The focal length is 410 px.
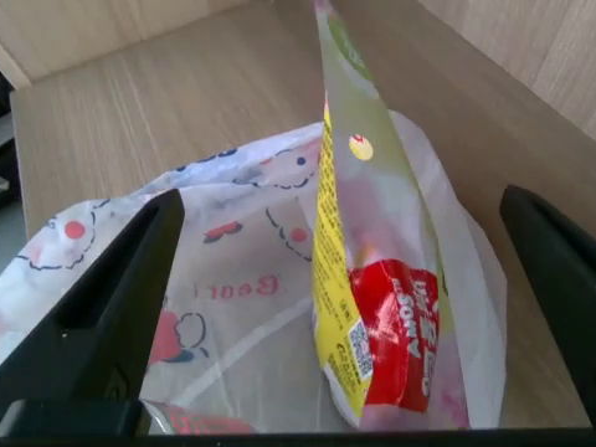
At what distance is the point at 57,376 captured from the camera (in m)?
0.066

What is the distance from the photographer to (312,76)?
1.227 ft

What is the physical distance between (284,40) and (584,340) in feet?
1.283

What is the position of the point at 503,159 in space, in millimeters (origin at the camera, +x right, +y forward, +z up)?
(157, 306, 49)

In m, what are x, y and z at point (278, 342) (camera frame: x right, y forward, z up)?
(-0.012, 0.247, -0.072)

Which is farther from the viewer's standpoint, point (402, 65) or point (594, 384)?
point (402, 65)

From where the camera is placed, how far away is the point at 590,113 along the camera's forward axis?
0.299 metres

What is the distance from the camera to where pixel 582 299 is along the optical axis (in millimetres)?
85

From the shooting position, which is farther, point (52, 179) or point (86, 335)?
point (52, 179)

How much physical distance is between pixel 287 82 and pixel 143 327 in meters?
0.320

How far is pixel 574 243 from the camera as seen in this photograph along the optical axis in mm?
94

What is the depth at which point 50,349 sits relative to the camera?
71mm

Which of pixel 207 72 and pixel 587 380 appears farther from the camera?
pixel 207 72

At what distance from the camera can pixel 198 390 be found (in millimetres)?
236

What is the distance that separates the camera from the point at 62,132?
38.1 cm

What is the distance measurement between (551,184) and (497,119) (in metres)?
0.070

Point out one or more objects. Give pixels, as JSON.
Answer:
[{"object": "pouch", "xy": [378, 309]}, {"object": "bag", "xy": [222, 286]}]

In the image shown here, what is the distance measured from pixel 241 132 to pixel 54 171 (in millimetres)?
167
